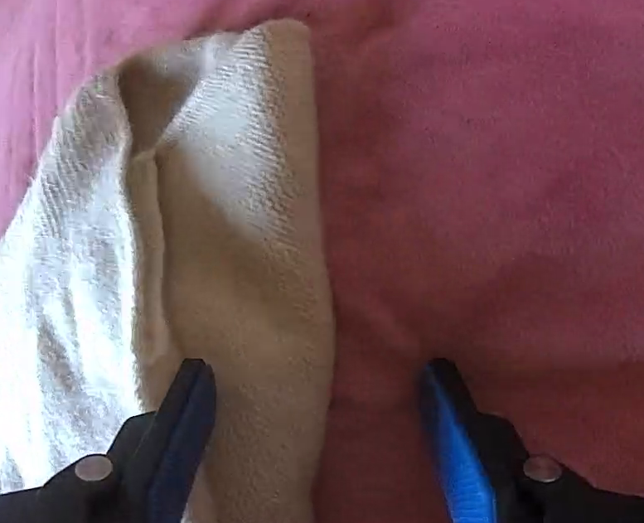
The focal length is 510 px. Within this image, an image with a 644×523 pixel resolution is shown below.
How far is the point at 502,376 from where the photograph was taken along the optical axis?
103 mm

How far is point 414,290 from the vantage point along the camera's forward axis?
0.115m

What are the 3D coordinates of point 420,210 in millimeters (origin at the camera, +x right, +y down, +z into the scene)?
(23, -12, 116)

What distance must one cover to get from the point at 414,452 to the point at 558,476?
0.046 metres

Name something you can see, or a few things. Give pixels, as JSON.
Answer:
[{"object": "cream knit garment", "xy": [236, 252]}]

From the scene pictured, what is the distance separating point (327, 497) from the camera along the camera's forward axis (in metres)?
0.127

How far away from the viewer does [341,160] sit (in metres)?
0.132

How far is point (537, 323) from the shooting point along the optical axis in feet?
0.322

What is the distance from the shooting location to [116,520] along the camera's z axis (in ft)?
0.225

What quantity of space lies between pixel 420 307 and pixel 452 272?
0.037 ft

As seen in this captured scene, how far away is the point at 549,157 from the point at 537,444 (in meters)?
0.060

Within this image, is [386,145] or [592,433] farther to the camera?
[386,145]

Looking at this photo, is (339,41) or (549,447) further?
(339,41)

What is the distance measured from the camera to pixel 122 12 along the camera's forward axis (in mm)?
241

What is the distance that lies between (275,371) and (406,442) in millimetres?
36

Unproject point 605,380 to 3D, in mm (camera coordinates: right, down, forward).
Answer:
(56, 24, 88)

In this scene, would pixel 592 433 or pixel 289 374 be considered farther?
pixel 289 374

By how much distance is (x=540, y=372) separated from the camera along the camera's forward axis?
97 millimetres
